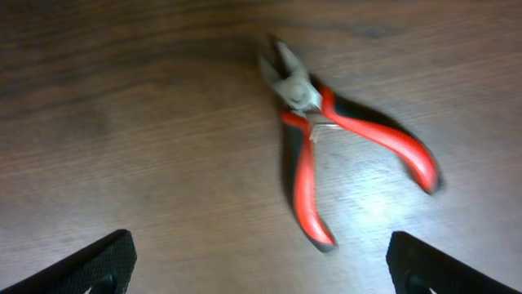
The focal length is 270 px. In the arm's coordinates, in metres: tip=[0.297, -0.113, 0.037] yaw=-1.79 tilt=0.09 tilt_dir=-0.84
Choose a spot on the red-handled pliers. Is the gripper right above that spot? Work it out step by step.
Red-handled pliers: at (308, 97)
Spot straight below the gripper: (254, 181)
Error right in the image ≈ 0.024 m
Error up in the image ≈ 0.045 m
Image right, in the arm's axes = (cos(yaw), sin(yaw)) = (cos(-1.79), sin(-1.79)) = (-0.217, -0.976)
Image up, in the arm's axes = (-sin(yaw), cos(yaw)) = (0.976, -0.217)
Move = error right × image right + error up × image up = 0.024 × (-0.217, -0.976) + 0.045 × (0.976, -0.217) = (0.039, -0.033) m
New position = tip + move = (0.297, -0.113) + (0.039, -0.033) = (0.336, -0.146) m
Length of the move = √(0.039² + (-0.033)²) = 0.051 m
Lined up (within 0.02 m)? 0.051 ≥ 0.02, so no
